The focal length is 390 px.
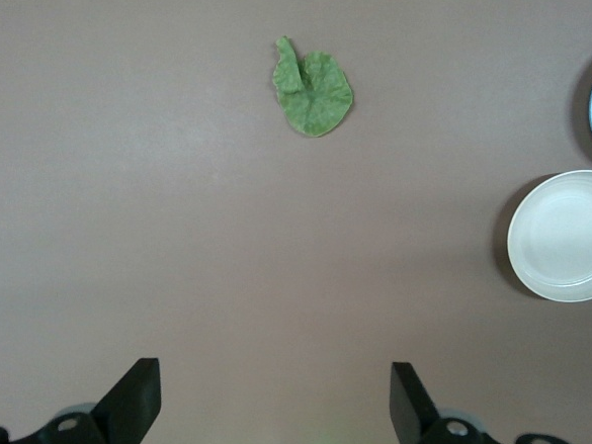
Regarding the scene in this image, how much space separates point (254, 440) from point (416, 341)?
1.095ft

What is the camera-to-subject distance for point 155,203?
0.623m

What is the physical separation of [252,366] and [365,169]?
14.78 inches

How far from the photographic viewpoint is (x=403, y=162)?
0.588m

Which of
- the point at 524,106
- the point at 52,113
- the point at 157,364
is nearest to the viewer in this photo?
the point at 157,364

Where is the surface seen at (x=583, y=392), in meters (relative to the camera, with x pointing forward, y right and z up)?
(0.624, 0.471, -0.280)

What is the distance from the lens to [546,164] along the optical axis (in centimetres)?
57.4

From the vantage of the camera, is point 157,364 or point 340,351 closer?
point 157,364

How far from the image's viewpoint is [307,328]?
0.639 meters

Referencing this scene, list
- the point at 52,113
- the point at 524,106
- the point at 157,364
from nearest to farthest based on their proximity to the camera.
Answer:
the point at 157,364 < the point at 524,106 < the point at 52,113

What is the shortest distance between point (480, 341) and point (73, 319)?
26.77 inches

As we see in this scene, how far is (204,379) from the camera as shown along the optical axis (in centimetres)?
66.6

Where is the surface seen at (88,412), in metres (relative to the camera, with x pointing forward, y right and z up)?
(0.113, -0.061, -0.056)

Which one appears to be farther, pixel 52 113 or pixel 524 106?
pixel 52 113

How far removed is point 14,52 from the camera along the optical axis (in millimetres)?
599

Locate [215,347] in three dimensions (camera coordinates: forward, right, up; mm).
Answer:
(655, -136, -212)

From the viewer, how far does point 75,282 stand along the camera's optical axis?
654mm

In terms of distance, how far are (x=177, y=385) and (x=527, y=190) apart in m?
0.651

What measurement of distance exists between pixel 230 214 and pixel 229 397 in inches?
12.58

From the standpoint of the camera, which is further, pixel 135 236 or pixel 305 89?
pixel 135 236

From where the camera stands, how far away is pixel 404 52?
0.563 m

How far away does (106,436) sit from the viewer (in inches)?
4.44

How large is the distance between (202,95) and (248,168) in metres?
0.127
